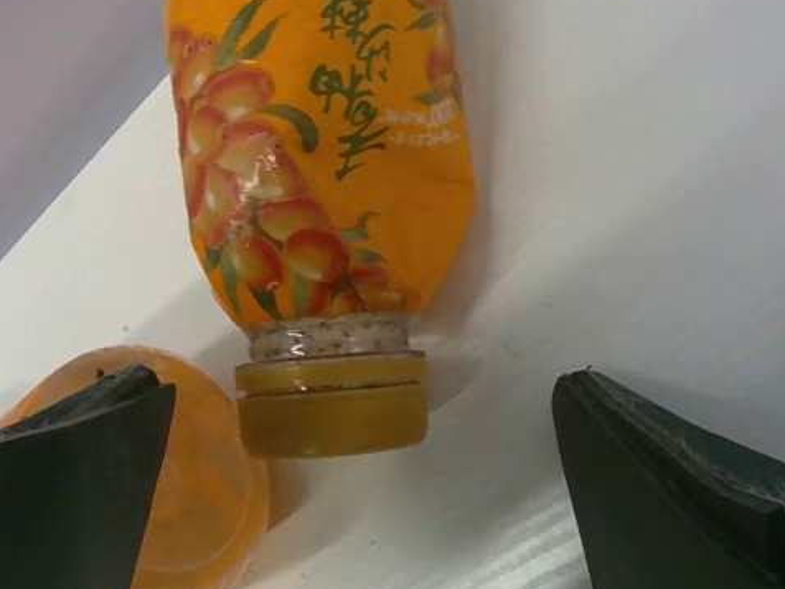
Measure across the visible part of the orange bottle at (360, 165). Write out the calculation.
Actual span ≈ 5.6 cm
Edge pixels: (185, 187), (469, 152)
Span in pixels = √((469 - 185)² + (187 - 152)²) = 286 px
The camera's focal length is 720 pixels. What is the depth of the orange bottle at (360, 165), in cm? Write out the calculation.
Distance from the camera = focal length × actual span / span in pixels = 720 × 5.6 / 286 = 14.1 cm
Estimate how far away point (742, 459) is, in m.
0.094
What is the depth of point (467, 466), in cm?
16.1
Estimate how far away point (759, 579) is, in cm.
7.4
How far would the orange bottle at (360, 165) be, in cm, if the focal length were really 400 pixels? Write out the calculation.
Distance from the camera = focal length × actual span / span in pixels = 400 × 5.6 / 286 = 7.8 cm
